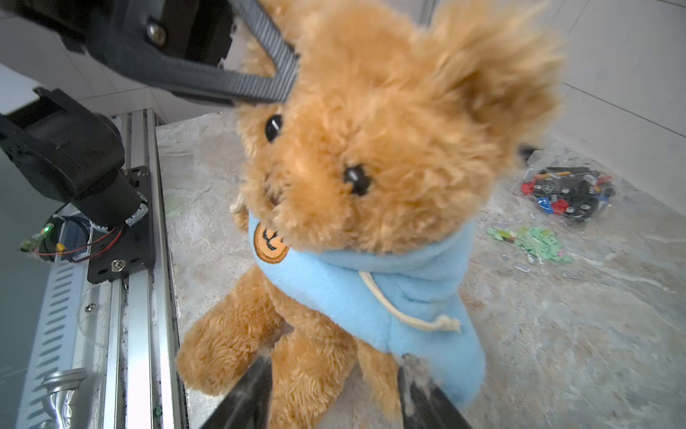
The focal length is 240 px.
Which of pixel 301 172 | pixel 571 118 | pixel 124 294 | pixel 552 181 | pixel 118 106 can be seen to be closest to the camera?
pixel 301 172

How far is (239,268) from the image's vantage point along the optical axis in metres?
0.315

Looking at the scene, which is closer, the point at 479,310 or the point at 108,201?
the point at 479,310

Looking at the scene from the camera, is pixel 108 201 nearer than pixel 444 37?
No

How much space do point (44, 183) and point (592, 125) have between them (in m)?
0.819

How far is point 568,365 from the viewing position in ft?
0.821

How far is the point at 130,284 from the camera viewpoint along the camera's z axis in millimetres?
301

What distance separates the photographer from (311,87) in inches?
3.67

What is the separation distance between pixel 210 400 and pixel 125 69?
0.842ft

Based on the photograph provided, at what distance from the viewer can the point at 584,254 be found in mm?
328

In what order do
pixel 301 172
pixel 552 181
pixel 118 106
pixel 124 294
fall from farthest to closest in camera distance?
1. pixel 118 106
2. pixel 552 181
3. pixel 124 294
4. pixel 301 172

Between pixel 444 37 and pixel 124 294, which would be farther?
pixel 124 294

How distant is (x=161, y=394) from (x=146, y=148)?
41.4 cm

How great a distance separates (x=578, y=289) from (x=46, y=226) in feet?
2.259

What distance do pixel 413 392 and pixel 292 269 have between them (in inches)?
3.00

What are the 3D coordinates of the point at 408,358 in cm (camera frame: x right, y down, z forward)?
(2.6, 3.9, 7.9)

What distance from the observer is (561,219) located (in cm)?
36.0

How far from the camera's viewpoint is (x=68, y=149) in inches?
9.68

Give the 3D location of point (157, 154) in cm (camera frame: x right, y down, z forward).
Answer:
(-32.5, -13.5, 45.3)

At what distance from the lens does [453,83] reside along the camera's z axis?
0.072 m

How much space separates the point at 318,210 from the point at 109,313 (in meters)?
0.330

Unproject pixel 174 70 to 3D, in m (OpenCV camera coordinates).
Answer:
(-0.067, -0.065, 0.104)

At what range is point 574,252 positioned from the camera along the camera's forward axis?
1.079 feet
